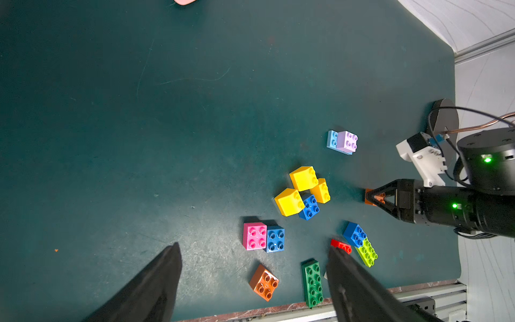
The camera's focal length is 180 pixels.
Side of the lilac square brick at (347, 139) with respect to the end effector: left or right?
Right
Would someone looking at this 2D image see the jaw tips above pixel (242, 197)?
No
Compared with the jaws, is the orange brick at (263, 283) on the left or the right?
Right
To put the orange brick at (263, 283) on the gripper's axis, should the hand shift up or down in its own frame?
Down
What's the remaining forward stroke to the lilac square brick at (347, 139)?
25.8 cm
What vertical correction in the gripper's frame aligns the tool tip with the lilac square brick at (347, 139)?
3.7 cm down
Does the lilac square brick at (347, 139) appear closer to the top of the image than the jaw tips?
Yes
